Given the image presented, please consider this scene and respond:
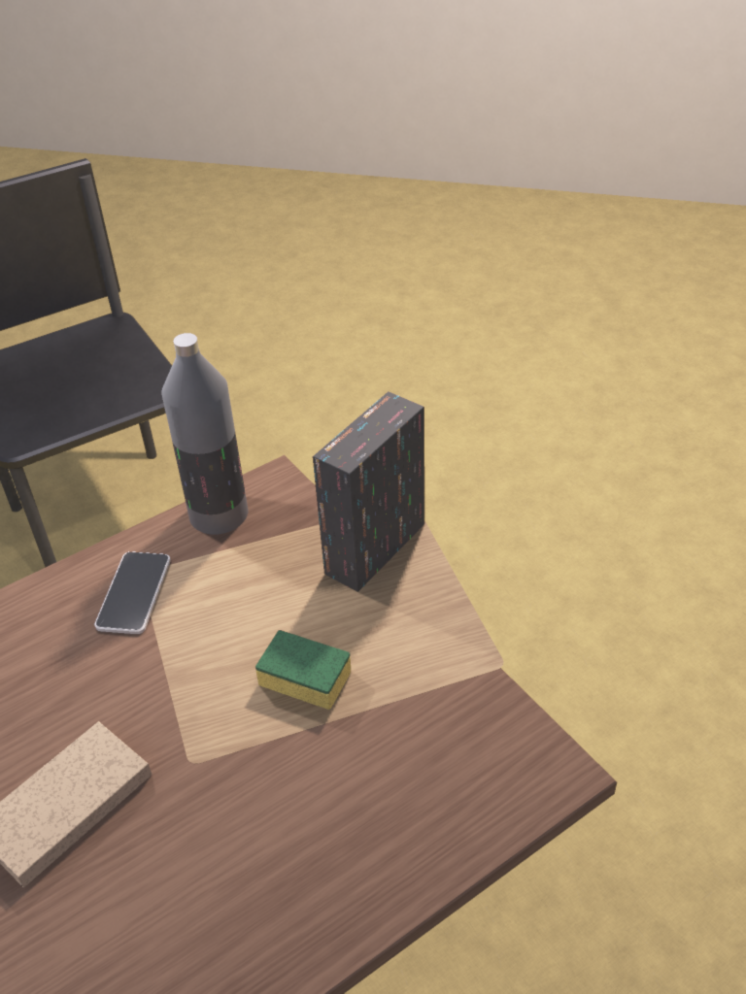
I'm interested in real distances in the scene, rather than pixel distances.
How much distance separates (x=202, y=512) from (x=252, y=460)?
1.345 metres

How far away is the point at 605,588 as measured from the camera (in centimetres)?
244.0

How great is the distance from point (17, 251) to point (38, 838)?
1.548 metres

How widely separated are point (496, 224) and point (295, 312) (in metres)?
0.871

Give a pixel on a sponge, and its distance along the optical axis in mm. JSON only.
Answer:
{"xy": [303, 669], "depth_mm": 1282}

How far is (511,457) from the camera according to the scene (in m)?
2.793

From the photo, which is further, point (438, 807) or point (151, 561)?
point (151, 561)

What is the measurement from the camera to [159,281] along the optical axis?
351.5 cm

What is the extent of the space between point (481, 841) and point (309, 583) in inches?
17.36

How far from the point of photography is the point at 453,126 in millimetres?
3819

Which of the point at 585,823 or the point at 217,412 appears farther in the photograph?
the point at 585,823

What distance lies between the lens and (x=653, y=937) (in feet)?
6.037

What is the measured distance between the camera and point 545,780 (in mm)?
1200

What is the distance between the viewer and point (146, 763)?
1208mm

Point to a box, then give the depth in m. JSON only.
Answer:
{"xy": [371, 489], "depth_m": 1.335}

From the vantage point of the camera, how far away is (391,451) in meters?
1.339

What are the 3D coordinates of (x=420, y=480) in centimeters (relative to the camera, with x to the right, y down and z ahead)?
(6.5, -2.4, 144.1)

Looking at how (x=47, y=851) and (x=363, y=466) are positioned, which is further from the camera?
(x=363, y=466)

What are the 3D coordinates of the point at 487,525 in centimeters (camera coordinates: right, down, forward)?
(28.7, 7.2, 260.8)
